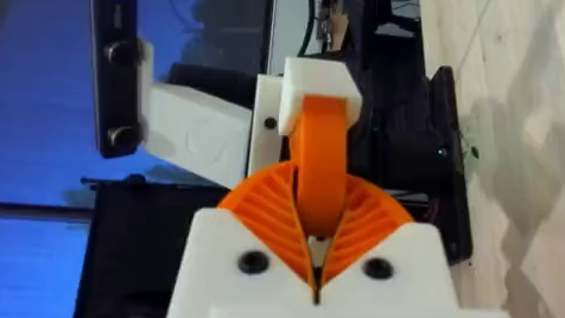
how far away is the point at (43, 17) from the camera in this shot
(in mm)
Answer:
2506 millimeters
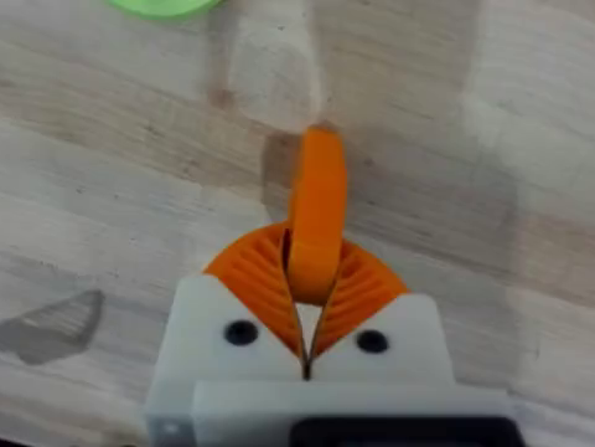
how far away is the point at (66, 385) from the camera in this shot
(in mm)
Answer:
349 millimeters
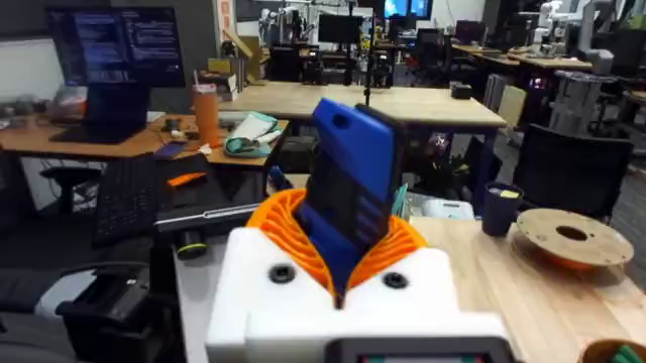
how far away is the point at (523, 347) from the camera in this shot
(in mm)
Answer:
543 millimeters
